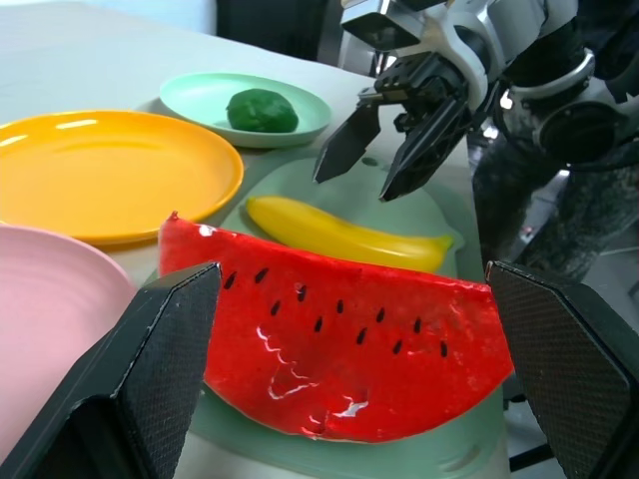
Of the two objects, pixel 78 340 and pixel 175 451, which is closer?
pixel 175 451

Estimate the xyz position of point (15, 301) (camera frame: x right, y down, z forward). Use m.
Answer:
(-0.150, 0.030, 0.192)

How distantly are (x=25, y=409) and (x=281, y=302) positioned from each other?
4.39 inches

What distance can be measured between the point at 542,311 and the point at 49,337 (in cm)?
20.1

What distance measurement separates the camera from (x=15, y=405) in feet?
0.511

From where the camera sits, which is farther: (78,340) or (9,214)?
(9,214)

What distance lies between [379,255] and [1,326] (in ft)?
0.665

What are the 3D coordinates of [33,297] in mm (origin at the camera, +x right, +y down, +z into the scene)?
(-143, 28, 194)

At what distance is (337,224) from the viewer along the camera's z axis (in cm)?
26.2

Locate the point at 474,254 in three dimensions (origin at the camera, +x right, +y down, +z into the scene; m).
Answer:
(0.119, 0.010, 0.302)

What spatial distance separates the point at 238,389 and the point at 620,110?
347mm

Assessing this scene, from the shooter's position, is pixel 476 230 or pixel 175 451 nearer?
pixel 175 451

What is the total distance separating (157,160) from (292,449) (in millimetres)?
267

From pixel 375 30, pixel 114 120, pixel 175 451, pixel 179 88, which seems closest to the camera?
pixel 175 451

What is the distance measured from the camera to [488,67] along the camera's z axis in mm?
250

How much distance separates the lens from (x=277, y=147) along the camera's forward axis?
394 mm

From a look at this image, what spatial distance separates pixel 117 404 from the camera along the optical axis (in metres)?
0.055

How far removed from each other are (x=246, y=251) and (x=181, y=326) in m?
0.079

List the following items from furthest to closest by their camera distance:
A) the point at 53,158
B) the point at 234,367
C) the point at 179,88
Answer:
the point at 179,88 > the point at 53,158 > the point at 234,367

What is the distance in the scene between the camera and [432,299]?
148mm

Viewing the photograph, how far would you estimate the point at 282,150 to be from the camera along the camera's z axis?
0.395m

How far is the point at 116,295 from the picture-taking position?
0.192 metres

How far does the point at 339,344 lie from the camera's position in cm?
15.3
